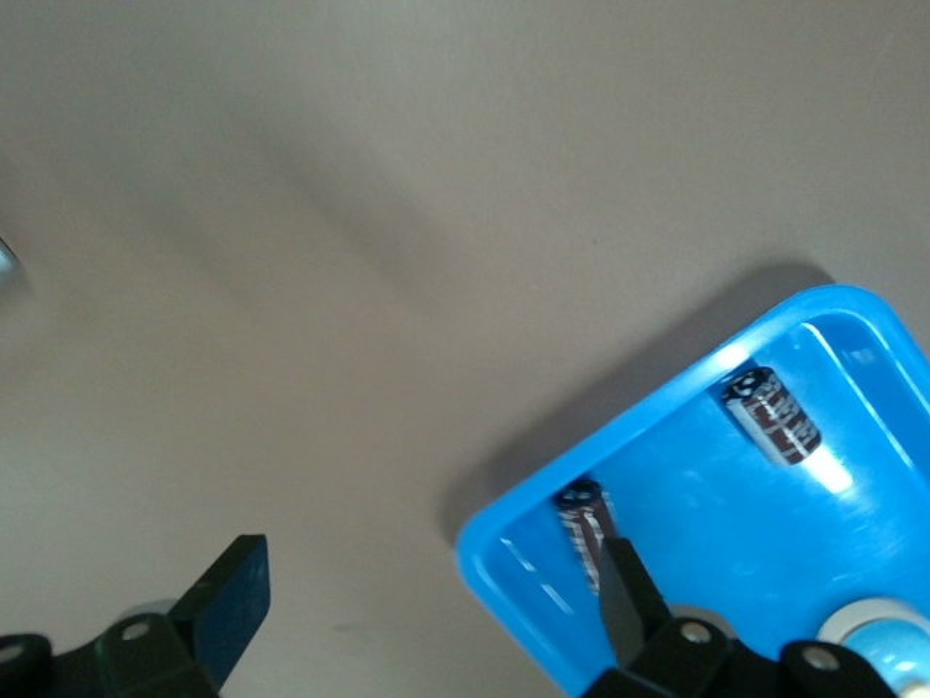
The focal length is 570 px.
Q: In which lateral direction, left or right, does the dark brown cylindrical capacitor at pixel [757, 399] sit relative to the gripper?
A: right
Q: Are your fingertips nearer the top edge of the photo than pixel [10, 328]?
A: no
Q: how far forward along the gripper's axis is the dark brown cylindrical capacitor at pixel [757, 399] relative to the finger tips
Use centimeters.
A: 12.3
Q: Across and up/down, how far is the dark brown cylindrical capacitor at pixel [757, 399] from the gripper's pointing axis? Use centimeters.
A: 15.6 to the right, 2.9 up
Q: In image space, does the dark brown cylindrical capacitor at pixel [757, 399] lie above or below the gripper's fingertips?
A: above
